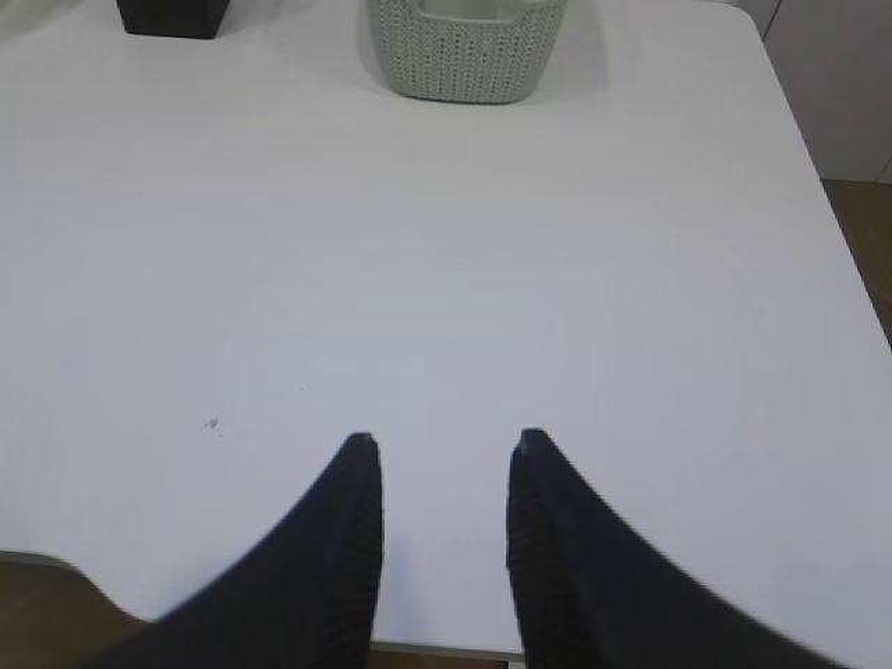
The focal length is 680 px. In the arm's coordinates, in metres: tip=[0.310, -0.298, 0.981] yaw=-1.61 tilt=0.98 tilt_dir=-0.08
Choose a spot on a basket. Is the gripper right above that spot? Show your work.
Basket: pixel (467, 49)
Spot straight below the gripper: (406, 622)
Error right in the picture ≈ 0.039 m
Error up in the picture ≈ 0.373 m
Picture right, in the arm's axes = (cos(yaw), sin(yaw)) = (cos(-1.61), sin(-1.61)) = (-0.039, -0.999)
Picture up, in the arm's axes = (-sin(yaw), cos(yaw)) = (0.999, -0.039)
Move = error right × picture right + error up × picture up = 0.039 × (-0.039, -0.999) + 0.373 × (0.999, -0.039) = (0.371, -0.054) m
New position = tip + move = (0.310, -0.298) + (0.371, -0.054) = (0.681, -0.352) m
Distance to move = √(0.371² + (-0.054)²) = 0.375 m
Lined up (within 0.02 m)? 0.375 ≥ 0.02, so no
